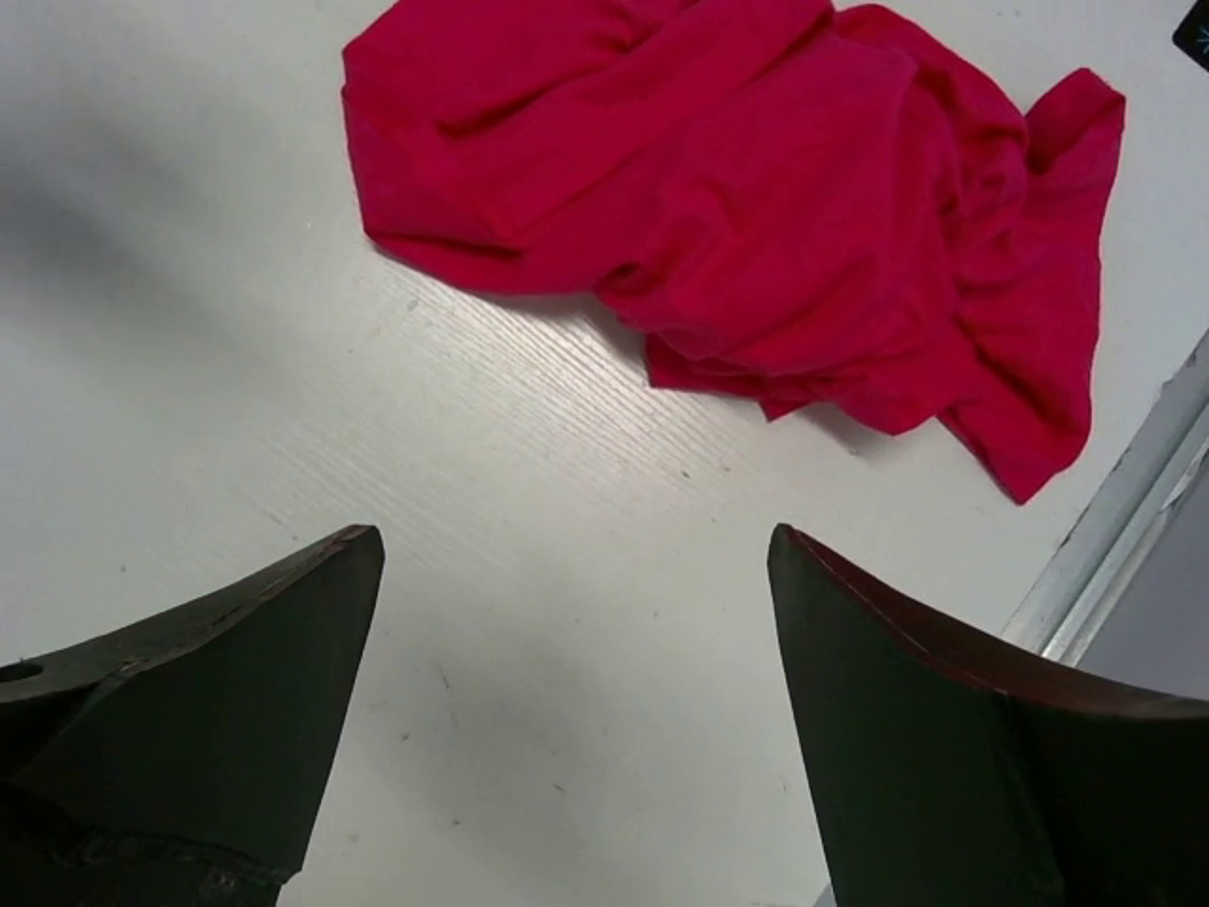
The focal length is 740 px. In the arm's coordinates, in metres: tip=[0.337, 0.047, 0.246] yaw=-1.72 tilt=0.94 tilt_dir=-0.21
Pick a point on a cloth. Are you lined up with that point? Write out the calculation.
Cloth: pixel (820, 212)
Where the gripper would land if it went straight down: (555, 520)
Offset right in the picture ≈ 0.109 m
Offset up in the picture ≈ 0.132 m
Picture right, in the arm's axes = (cos(yaw), sin(yaw)) = (cos(-1.72), sin(-1.72)) = (-0.149, -0.989)
Picture up, in the arm's axes = (-sin(yaw), cos(yaw)) = (0.989, -0.149)
Move = offset right · picture right + offset up · picture up = 0.109 · (-0.149, -0.989) + 0.132 · (0.989, -0.149) = (0.114, -0.127) m
Goal = tip + move = (0.337, 0.047) + (0.114, -0.127) = (0.451, -0.080) m
Length of the move = √(0.114² + (-0.127)²) = 0.171 m
Lined up (within 0.02 m)? 0.171 ≥ 0.02, so no
